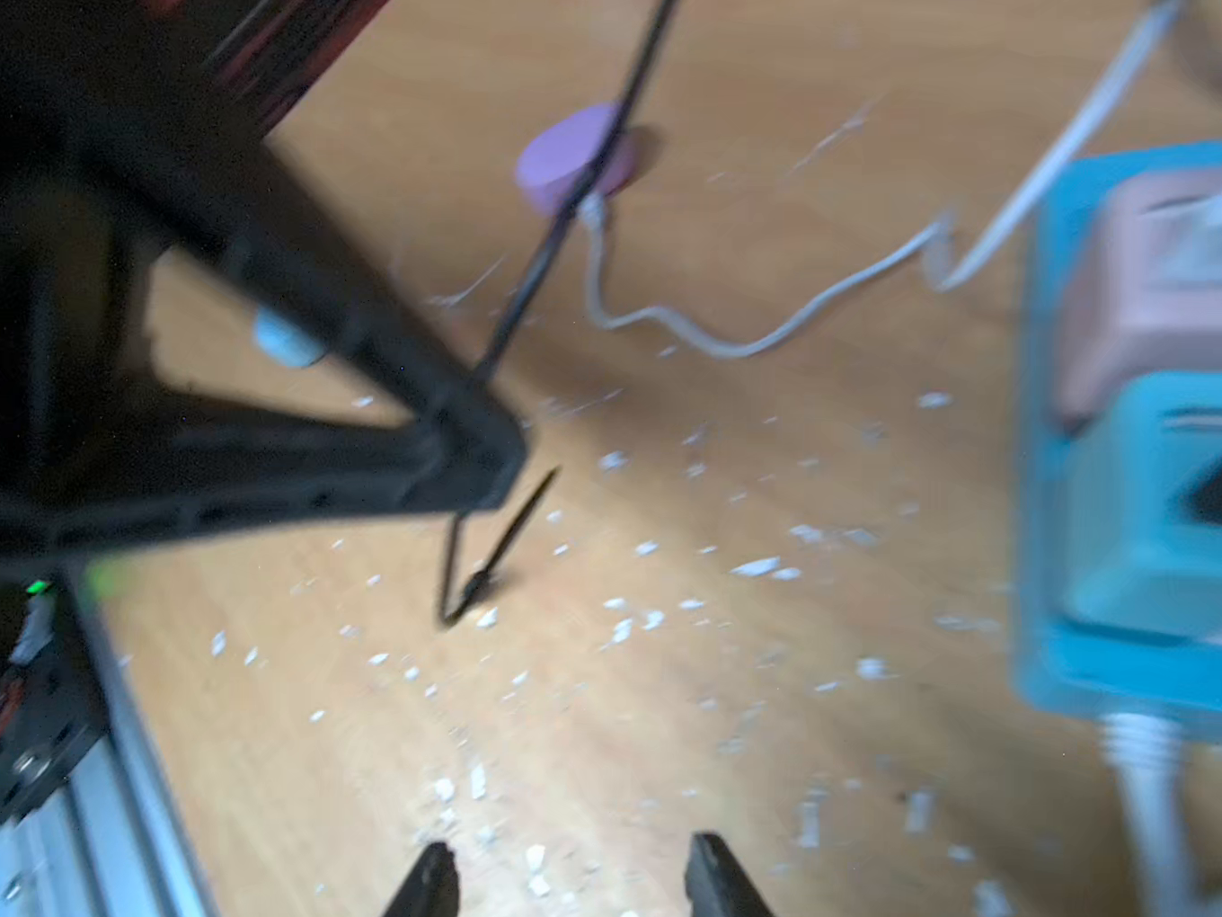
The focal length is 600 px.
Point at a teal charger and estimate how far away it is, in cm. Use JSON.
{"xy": [1171, 574], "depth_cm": 11.3}
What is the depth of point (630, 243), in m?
0.296
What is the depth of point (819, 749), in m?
0.182
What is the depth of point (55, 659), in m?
0.320
